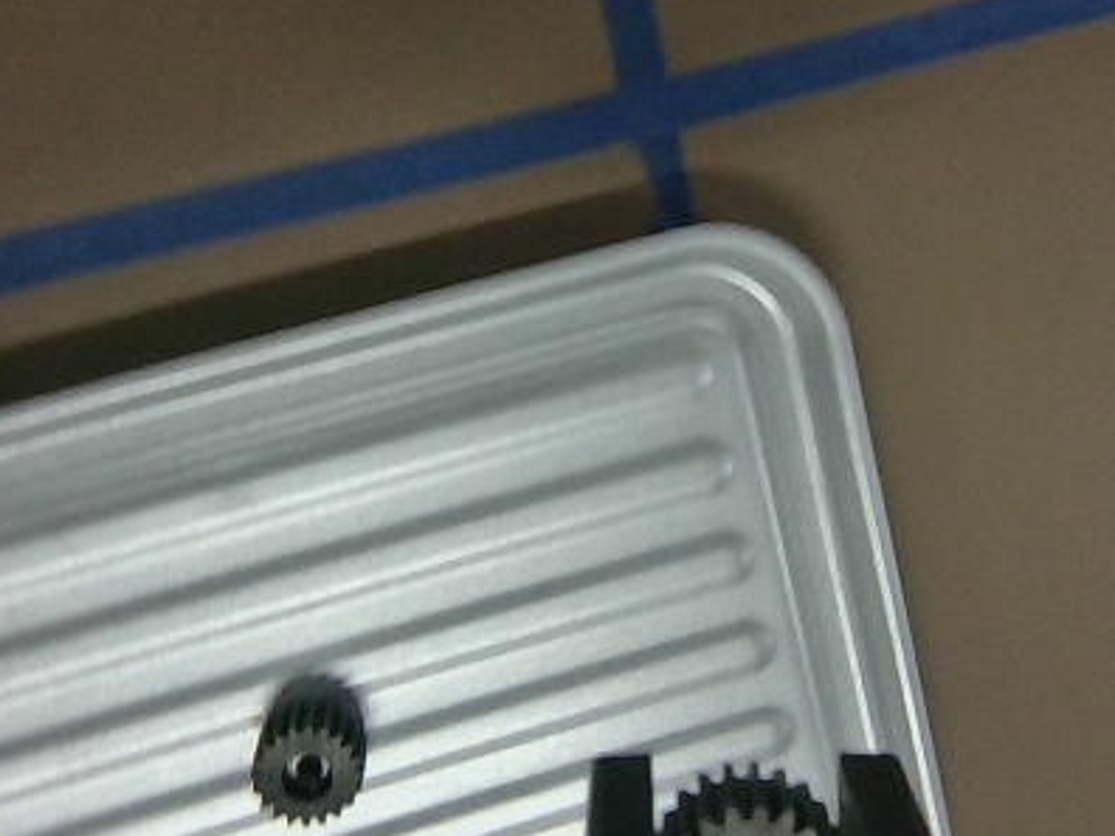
[request] Width of the small black bearing gear @ (313,736) please. A rough figure will do. Spell it out.
[reply] twenty-one millimetres
[request] Give the depth of the ribbed metal tray @ (558,502) relative to the camera. A rough figure will do. Spell it out.
[reply] two hundred sixty-four millimetres
